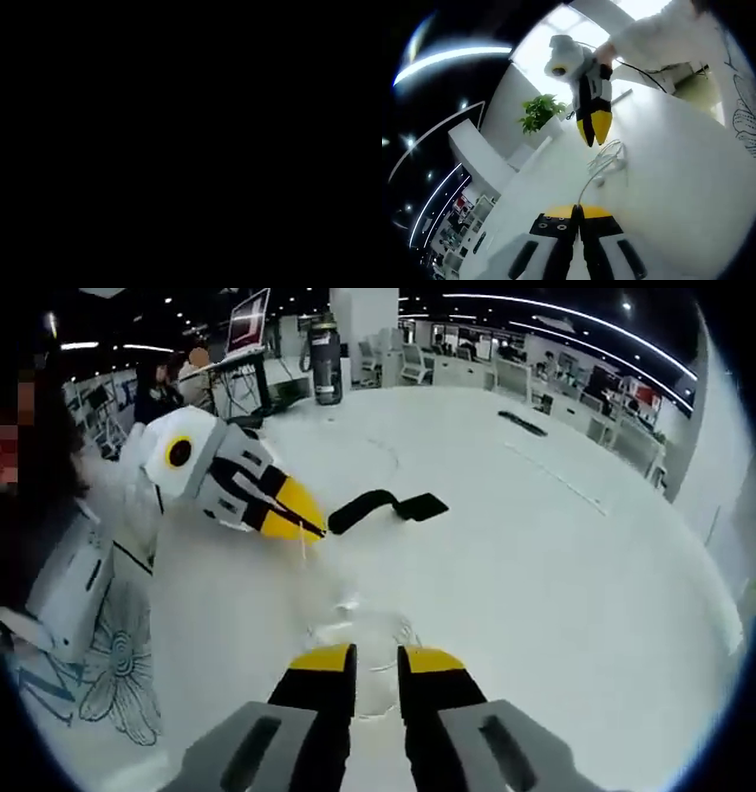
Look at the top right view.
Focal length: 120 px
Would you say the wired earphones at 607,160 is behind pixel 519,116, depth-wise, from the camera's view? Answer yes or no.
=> no
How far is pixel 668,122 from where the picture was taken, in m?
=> 0.134 meters
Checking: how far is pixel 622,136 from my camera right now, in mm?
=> 208 millimeters
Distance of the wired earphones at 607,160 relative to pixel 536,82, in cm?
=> 246.3 centimeters
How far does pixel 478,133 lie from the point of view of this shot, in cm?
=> 234.1 centimeters
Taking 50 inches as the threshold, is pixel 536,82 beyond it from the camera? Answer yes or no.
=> yes
